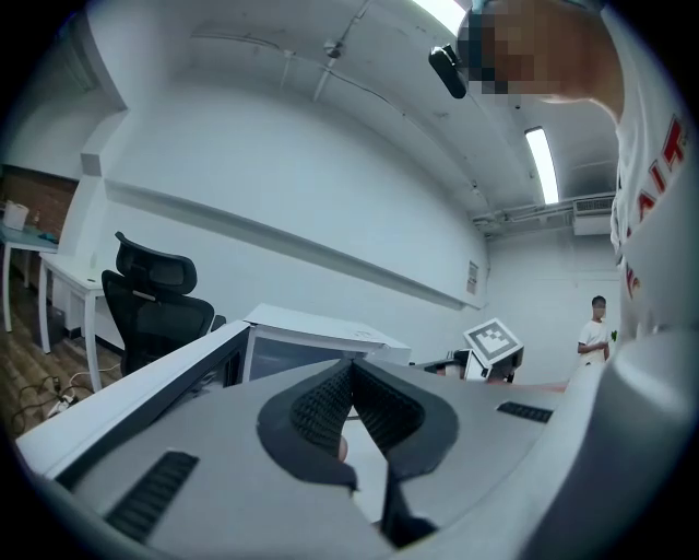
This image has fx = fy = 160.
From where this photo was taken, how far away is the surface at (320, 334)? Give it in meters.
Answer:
Approx. 0.37 m.
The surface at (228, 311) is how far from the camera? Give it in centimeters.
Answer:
Approx. 117 cm.
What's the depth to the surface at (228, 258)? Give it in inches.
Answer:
Approx. 46 in.
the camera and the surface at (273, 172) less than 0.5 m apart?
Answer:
No.
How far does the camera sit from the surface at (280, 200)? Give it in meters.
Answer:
Approx. 1.22 m.
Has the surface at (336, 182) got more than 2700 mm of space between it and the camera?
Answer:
No.
